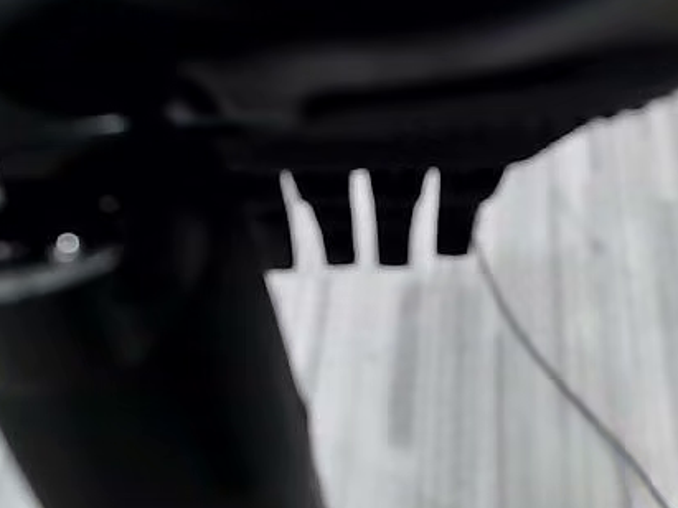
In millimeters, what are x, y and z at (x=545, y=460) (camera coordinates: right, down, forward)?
(277, 278, 640)

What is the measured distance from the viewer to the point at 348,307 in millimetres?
796

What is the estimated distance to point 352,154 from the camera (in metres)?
0.070

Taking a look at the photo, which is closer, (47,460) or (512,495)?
(47,460)

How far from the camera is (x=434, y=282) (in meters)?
0.783

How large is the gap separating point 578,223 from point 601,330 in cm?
18.1

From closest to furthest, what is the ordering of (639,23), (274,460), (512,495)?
1. (639,23)
2. (274,460)
3. (512,495)

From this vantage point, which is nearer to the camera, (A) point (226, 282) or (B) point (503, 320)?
(A) point (226, 282)

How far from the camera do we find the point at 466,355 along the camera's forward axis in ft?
2.372

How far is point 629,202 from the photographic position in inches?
30.66

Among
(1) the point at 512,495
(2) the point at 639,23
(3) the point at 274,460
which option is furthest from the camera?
(1) the point at 512,495

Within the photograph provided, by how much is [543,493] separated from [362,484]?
24.1cm

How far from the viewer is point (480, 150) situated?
0.071 meters

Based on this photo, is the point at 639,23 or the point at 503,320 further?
the point at 503,320

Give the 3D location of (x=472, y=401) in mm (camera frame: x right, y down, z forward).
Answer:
(192, 211, 691)

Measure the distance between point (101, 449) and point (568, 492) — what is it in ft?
2.325

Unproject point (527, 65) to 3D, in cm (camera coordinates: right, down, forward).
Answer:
(2.1, -2.1, 5.3)

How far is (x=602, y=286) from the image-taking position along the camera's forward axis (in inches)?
28.66

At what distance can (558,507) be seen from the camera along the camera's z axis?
616 millimetres

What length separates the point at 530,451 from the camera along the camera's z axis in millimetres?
650

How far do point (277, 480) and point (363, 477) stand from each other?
65.5cm

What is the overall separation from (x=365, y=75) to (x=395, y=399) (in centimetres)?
71.0

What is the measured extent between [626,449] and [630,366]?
11.4cm
